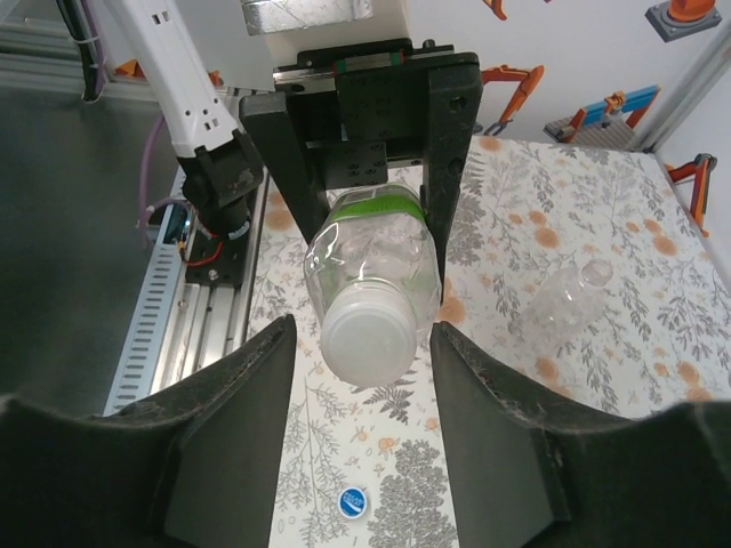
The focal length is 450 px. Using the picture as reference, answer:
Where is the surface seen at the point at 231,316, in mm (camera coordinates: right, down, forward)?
(-167, 55, 549)

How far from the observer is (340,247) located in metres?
0.18

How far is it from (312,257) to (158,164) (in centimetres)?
58.5

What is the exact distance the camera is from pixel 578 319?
1.665ft

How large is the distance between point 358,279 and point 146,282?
0.47m

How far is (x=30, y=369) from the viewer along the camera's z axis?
1.583 feet

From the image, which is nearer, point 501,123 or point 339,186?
point 339,186

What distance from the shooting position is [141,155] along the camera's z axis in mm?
679

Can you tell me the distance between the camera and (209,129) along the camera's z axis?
48.1 centimetres

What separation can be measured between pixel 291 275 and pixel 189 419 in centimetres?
53.1

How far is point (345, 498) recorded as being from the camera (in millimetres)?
440

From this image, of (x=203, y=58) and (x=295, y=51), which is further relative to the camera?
(x=203, y=58)

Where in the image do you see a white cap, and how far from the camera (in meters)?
(366, 331), 0.146 meters

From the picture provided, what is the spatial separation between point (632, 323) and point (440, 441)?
0.34m

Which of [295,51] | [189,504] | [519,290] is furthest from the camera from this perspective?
[519,290]

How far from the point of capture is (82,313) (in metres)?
0.53

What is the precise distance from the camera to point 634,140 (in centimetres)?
91.6

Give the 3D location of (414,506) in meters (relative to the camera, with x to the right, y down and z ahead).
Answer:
(0.047, 0.239, 0.457)

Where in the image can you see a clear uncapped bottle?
(565, 299)
